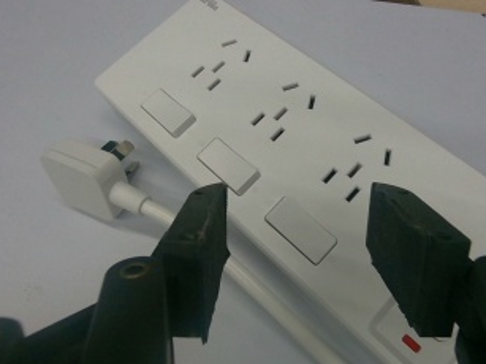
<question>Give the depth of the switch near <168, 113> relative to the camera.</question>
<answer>Roughly 16.9 centimeters.</answer>
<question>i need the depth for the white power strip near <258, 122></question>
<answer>Roughly 16.3 centimeters.</answer>
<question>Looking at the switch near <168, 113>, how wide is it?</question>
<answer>Roughly 1.3 centimeters.</answer>
